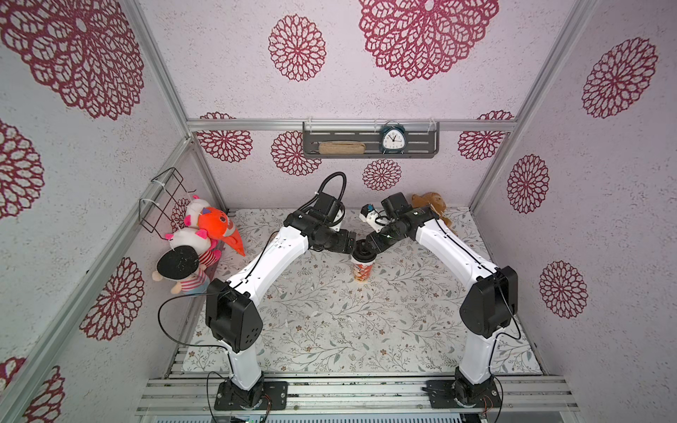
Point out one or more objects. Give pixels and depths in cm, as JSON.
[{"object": "teal alarm clock on shelf", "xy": [393, 136], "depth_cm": 91.4}, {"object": "tan pouch on shelf", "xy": [329, 147], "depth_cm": 89.9}, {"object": "pink striped pig plush", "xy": [212, 256], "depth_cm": 96.9}]
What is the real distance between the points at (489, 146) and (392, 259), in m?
0.591
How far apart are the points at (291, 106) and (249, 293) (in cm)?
70.8
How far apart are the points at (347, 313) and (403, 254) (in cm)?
34.9
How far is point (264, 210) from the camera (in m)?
1.245
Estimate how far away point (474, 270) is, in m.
0.514
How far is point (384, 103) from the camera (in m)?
0.908
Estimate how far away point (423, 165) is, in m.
1.111
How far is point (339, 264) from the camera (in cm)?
105.2
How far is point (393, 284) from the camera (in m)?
0.990
